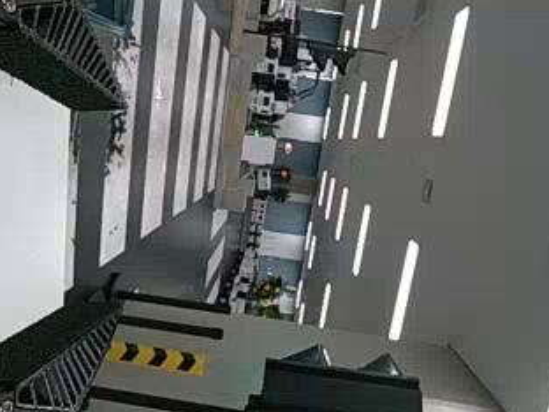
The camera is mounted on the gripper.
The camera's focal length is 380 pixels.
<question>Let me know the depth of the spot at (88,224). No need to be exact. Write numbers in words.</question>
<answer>Two hundred twenty-eight centimetres.</answer>
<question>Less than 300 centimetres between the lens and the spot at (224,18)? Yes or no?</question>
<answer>No.</answer>
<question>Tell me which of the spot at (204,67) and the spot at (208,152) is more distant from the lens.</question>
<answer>The spot at (208,152).</answer>
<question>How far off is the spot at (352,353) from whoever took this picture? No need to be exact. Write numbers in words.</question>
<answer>Two hundred eighty-six centimetres.</answer>
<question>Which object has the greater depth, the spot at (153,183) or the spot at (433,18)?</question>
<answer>The spot at (433,18).</answer>
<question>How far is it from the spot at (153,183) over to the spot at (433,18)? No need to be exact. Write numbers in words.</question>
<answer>Three hundred ninety-five centimetres.</answer>
